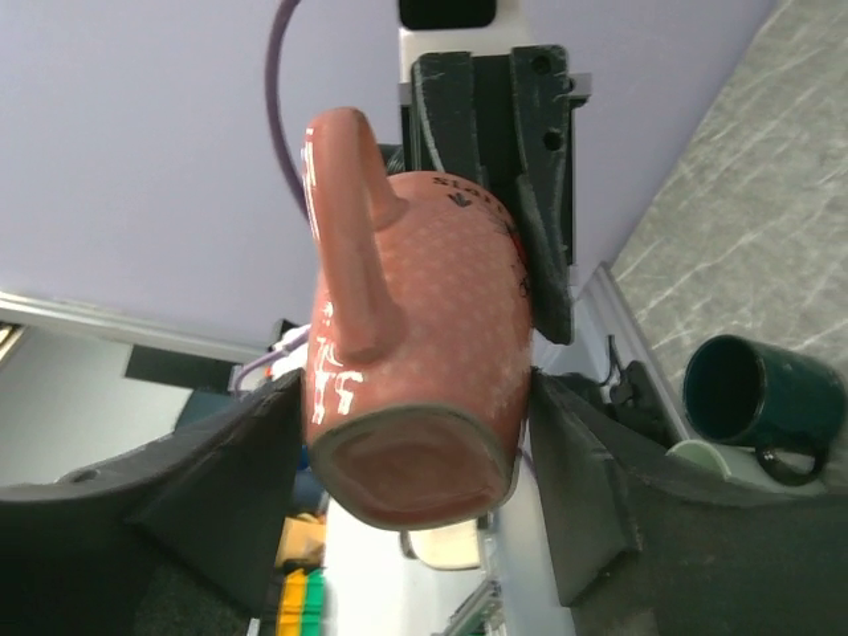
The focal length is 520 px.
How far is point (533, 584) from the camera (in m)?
0.80
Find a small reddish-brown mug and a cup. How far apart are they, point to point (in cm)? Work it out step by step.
Small reddish-brown mug: at (416, 387), depth ≈ 10.7 cm
Cup: at (766, 398), depth ≈ 37.6 cm
Offset across the image ≈ 25.1 cm
Depth offset = 37.6 - 10.7 = 26.9 cm
Straight-line distance = √(offset across the image² + depth offset²) = √(25.1² + 26.9²) = 36.8 cm
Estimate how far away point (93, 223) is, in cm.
71.6
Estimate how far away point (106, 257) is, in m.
0.75
